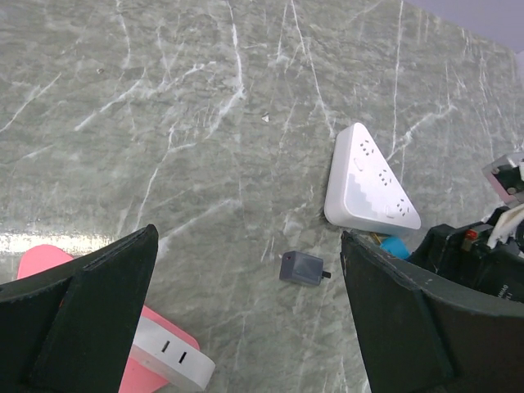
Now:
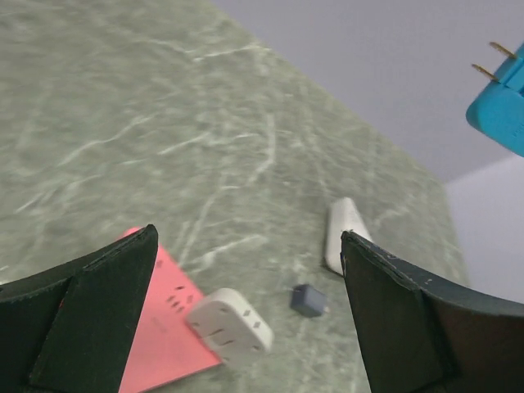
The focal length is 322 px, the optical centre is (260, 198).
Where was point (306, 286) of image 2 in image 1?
[295, 254]
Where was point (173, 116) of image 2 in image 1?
[86, 72]
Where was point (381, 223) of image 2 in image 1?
[414, 135]
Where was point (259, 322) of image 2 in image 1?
[186, 353]
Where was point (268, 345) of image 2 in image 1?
[201, 380]
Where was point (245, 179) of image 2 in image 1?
[202, 130]
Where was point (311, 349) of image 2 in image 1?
[313, 320]
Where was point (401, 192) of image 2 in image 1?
[446, 84]
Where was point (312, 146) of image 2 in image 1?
[303, 55]
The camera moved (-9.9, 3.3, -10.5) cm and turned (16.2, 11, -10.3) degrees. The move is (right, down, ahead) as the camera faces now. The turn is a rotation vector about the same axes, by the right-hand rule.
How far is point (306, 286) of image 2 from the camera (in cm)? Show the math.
Same point in image 1: (295, 254)
Lens distortion: small
Corrected for the turn = (295, 254) rotated by (-16.2, -11, 10.3) degrees = (213, 356)
Parallax in x = 213 - 306 = -93 px
Pixels from centre = 213 - 260 = -47 px
Depth = (focal length * move right - pixels from centre * move ahead) / parallax = (322 * (-9.9) - (-47) * (-10.5)) / (-93) = (-3187.8 - 493.5) / (-93) = -3681.3 / (-93) = 39.6 cm
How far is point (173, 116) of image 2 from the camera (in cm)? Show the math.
Same point in image 1: (86, 72)
Lens distortion: small
Corrected for the turn = (86, 72) rotated by (-16.2, -11, 10.3) degrees = (35, 125)
Parallax in x = 35 - 173 = -138 px
Pixels from centre = 35 - 260 = -225 px
Depth = (focal length * move right - pixels from centre * move ahead) / parallax = (322 * (-9.9) - (-225) * (-10.5)) / (-138) = (-3187.8 - 2362.5) / (-138) = -5550.3 / (-138) = 40.2 cm
